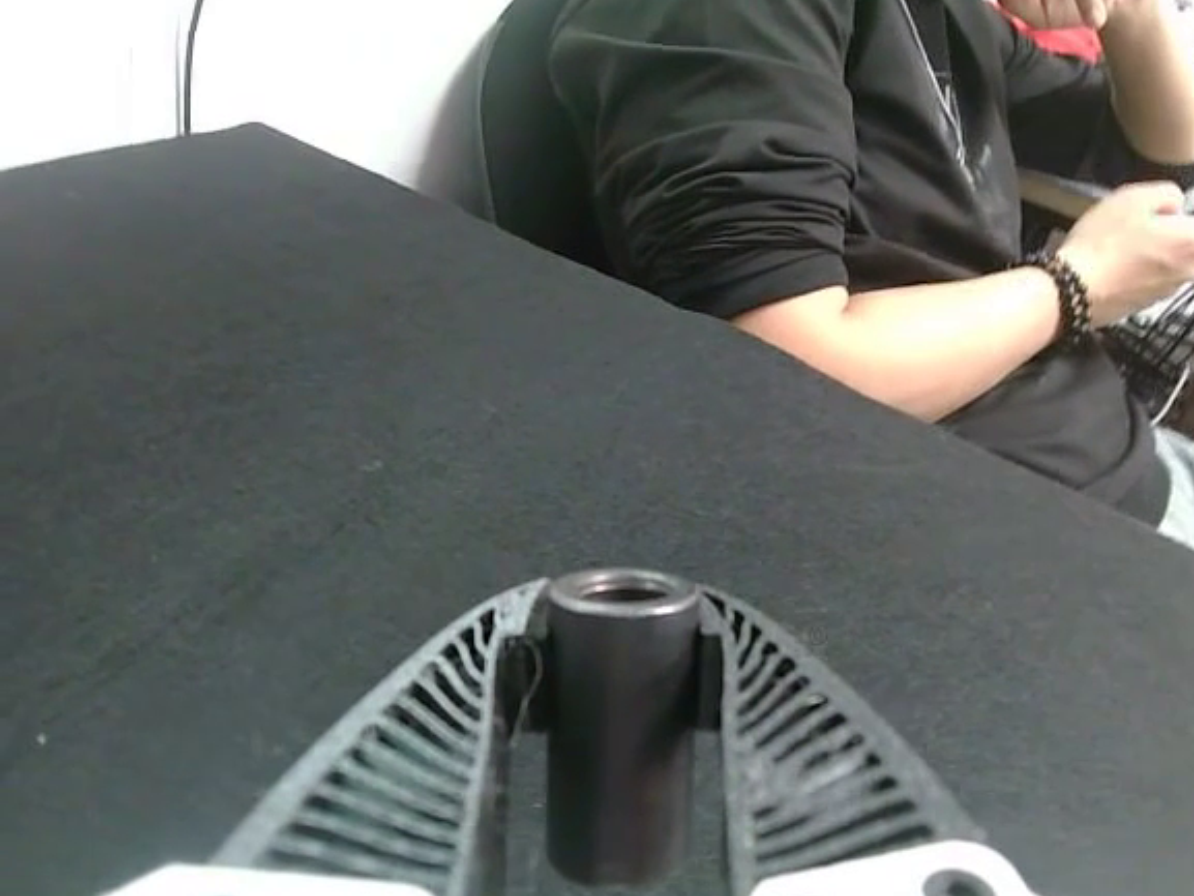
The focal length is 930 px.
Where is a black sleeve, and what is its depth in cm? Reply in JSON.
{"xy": [623, 752], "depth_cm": 12.3}
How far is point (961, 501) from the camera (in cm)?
36.0
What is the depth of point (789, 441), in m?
0.374
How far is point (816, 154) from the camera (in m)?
0.511
